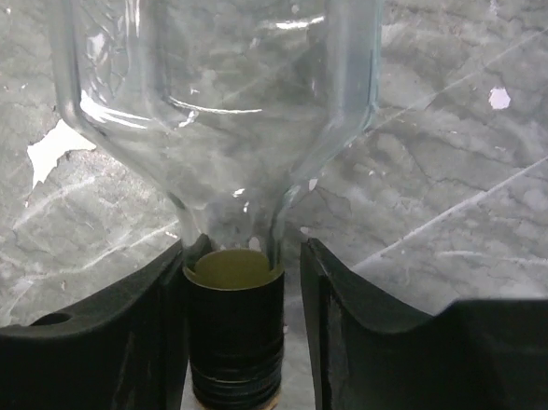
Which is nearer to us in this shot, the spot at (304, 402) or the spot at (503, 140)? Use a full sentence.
When the spot at (304, 402) and the spot at (503, 140) are compared by distance to the camera, the closer is the spot at (503, 140).

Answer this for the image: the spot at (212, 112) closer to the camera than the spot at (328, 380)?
no

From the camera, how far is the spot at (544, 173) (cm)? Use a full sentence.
The z-distance from the camera to the spot at (544, 173) is 14.2 cm.

